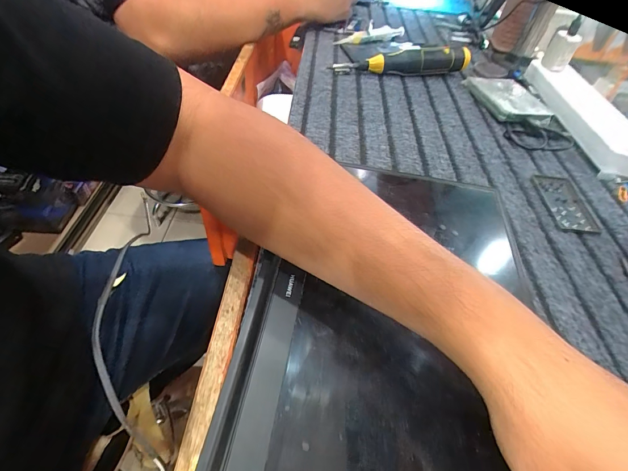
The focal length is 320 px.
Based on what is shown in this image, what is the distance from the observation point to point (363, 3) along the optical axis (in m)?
0.731

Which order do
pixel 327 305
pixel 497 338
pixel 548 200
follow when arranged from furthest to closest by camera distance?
1. pixel 548 200
2. pixel 327 305
3. pixel 497 338

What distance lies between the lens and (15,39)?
148 mm

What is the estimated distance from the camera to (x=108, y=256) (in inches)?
18.96

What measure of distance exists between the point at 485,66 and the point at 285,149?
56.7 cm

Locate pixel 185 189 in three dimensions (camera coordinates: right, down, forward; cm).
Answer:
(-8.8, -3.2, 22.4)

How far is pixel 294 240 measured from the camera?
19.9cm

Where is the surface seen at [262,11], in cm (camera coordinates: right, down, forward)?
(-8.5, -37.0, 53.6)

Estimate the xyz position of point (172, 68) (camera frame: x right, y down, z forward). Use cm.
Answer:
(-9.0, -10.6, 20.6)

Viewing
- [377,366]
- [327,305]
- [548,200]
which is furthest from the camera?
[548,200]

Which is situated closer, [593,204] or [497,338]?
[497,338]

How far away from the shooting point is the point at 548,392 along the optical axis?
5.25 inches

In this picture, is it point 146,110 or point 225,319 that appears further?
point 225,319

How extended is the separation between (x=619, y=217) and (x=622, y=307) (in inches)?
4.99

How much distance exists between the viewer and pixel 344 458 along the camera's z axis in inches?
7.04

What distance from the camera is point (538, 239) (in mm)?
308

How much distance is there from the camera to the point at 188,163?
0.210 metres

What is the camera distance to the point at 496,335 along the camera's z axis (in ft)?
0.478

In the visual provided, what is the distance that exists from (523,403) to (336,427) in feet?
0.325

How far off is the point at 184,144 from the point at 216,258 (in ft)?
1.010

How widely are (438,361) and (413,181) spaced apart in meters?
0.188

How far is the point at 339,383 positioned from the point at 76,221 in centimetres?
130.8

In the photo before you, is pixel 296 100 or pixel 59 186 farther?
pixel 59 186
